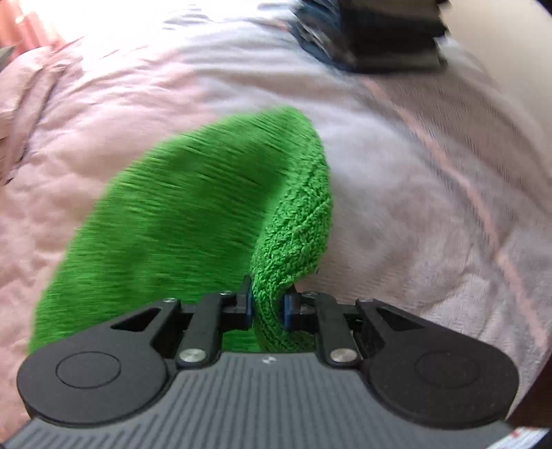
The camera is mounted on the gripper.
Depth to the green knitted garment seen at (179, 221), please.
About 0.191 m from the camera.
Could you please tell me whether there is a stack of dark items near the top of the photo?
Yes, there is a stack of dark items near the top.
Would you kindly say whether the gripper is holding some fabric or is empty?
Holding some fabric
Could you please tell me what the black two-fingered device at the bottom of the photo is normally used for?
Gripping and picking up objects
